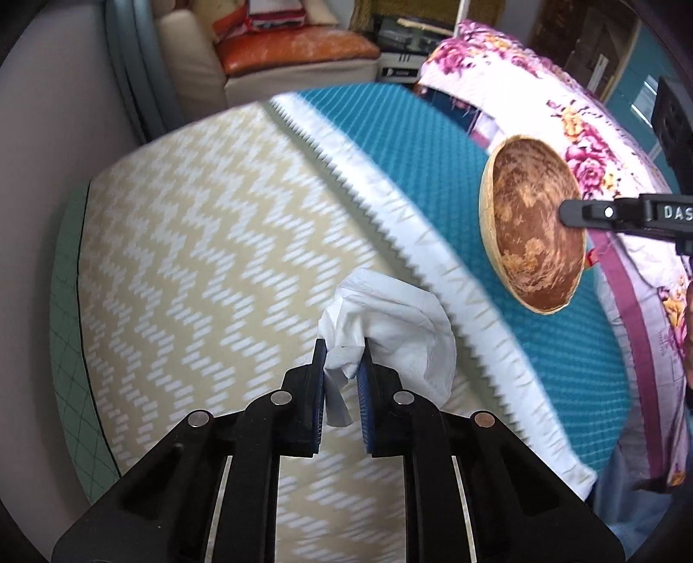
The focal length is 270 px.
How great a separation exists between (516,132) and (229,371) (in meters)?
0.694

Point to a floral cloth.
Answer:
[563, 108]

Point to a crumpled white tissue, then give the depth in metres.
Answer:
(390, 329), 0.118 metres

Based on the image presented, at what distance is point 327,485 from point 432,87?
3.083 ft

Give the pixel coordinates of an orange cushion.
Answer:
(295,48)

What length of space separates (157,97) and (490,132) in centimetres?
102.5

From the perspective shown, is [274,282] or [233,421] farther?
[274,282]

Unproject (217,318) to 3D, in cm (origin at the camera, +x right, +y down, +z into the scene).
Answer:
(-8.8, 2.7, 17.9)

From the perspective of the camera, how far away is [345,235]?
0.218 meters

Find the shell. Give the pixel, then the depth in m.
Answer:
[533, 225], 0.139 m

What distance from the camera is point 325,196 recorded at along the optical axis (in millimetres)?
235

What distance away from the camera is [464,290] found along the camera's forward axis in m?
0.202

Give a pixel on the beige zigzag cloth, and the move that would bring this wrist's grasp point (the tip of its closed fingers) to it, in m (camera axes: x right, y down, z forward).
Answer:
(195, 260), offset (-0.119, -0.053, 0.068)

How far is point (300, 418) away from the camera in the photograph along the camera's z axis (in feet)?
0.231

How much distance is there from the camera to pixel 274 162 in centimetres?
25.2

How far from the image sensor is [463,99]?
0.552 meters

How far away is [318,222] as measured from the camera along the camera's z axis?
0.222 meters

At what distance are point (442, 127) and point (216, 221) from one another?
1.058ft

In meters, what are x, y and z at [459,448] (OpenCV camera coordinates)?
(0.036, 0.049, 0.062)

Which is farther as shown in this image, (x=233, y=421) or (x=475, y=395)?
(x=475, y=395)

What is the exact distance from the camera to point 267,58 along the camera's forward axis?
26.19 inches

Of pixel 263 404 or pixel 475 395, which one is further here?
pixel 475 395
